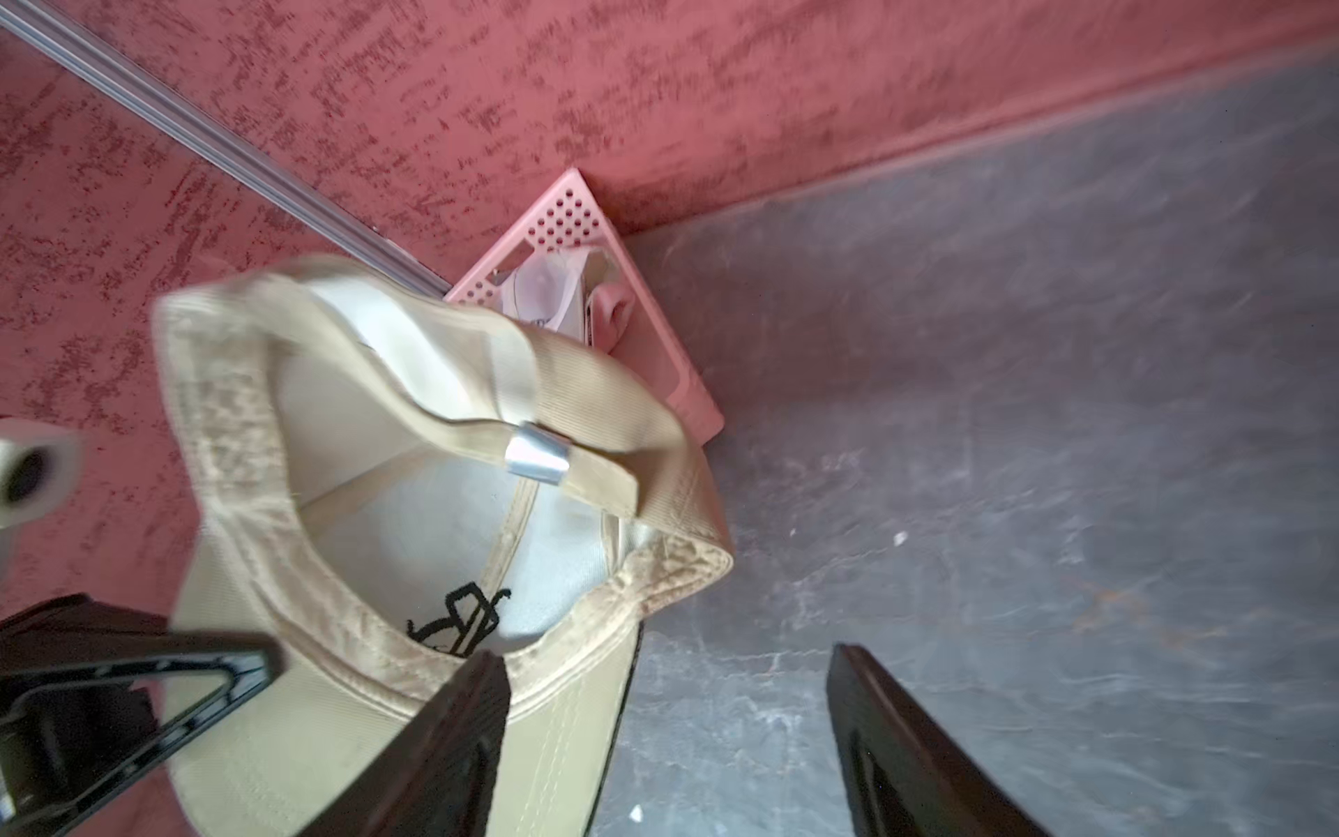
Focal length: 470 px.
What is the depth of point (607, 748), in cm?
17.0
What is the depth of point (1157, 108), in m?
0.300
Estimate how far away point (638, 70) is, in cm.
39.8
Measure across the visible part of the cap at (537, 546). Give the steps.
Actual span ~ 21.9 cm
Edges: (197, 546), (731, 546)
Span in the image = 731 - 197 = 534 px
